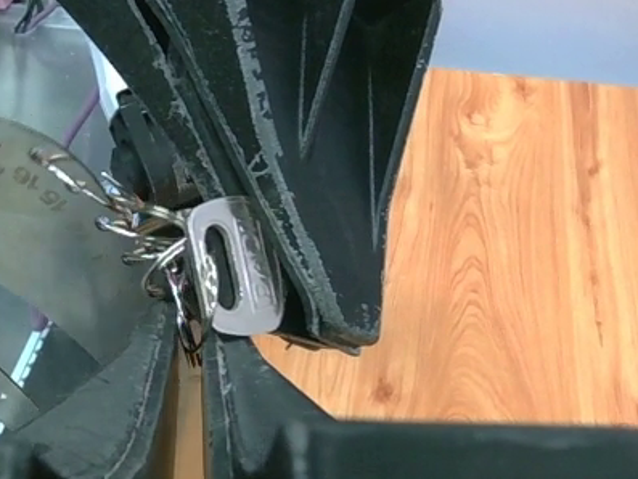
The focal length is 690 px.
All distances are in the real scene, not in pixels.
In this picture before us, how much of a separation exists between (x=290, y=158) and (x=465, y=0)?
598mm

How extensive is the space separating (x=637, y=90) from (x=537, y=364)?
311 mm

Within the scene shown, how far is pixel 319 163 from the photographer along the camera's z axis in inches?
5.24

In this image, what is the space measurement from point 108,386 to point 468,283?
1.481 feet

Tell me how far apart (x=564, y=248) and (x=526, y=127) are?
0.431ft

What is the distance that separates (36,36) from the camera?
69.3cm

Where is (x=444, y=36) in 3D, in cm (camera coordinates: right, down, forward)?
(11.7, -19.7, 70.1)

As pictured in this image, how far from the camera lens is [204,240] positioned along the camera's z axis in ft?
0.387

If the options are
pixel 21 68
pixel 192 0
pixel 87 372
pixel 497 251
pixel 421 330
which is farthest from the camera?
pixel 21 68

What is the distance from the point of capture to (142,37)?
0.125 m

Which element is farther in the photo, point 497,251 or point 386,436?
point 497,251

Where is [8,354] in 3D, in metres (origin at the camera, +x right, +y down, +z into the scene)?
(-0.218, 0.081, 0.455)

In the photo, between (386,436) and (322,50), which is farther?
(322,50)

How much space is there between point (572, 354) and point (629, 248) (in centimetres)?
10.9

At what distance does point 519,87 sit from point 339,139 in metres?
0.564

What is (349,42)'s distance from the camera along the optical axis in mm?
154

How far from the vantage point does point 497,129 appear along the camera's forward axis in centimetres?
62.9

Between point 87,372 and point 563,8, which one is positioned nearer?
point 87,372

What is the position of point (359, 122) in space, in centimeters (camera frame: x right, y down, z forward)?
(0.8, -2.4, 14.8)

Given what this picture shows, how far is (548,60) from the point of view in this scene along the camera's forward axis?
27.71 inches

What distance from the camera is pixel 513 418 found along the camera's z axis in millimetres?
460

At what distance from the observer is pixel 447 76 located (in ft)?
2.211

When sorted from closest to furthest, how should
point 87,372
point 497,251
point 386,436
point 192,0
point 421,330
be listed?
1. point 386,436
2. point 192,0
3. point 87,372
4. point 421,330
5. point 497,251
